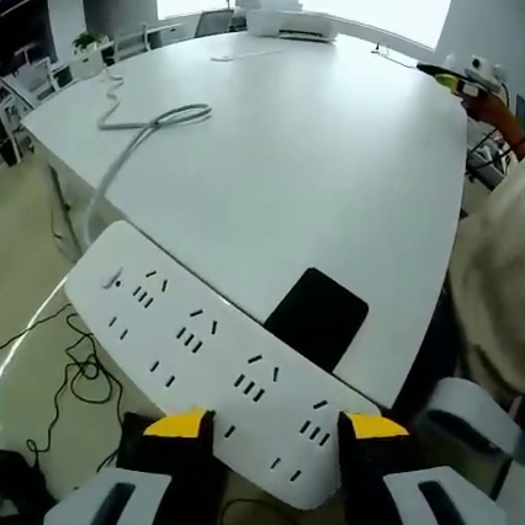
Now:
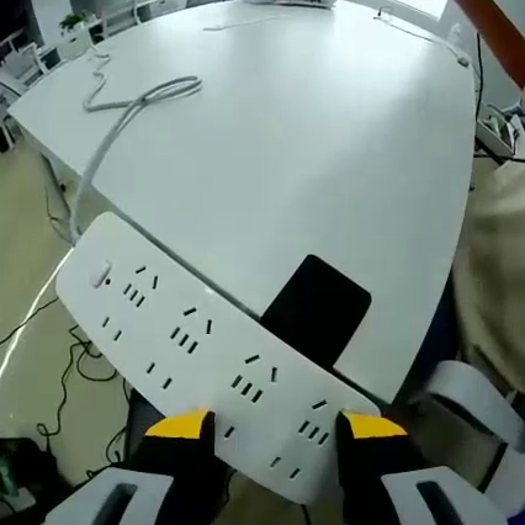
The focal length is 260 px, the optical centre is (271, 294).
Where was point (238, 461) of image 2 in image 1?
[237, 462]
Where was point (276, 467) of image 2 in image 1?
[277, 469]
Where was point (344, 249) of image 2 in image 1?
[342, 263]
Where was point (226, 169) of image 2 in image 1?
[233, 190]
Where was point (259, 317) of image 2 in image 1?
[262, 322]
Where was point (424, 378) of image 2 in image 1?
[424, 398]
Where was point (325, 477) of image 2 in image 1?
[327, 479]
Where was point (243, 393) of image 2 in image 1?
[245, 392]
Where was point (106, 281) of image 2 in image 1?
[116, 283]
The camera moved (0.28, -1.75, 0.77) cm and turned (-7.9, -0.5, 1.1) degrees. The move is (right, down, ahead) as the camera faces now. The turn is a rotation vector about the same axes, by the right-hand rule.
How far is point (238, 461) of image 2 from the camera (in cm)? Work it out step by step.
Same point in image 1: (237, 462)
Lens distortion: too large to triangulate
Depth ≈ 11.4 cm
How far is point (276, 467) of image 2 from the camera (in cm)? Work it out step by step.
Same point in image 1: (277, 469)
Lens distortion: too large to triangulate
Depth ≈ 11.4 cm
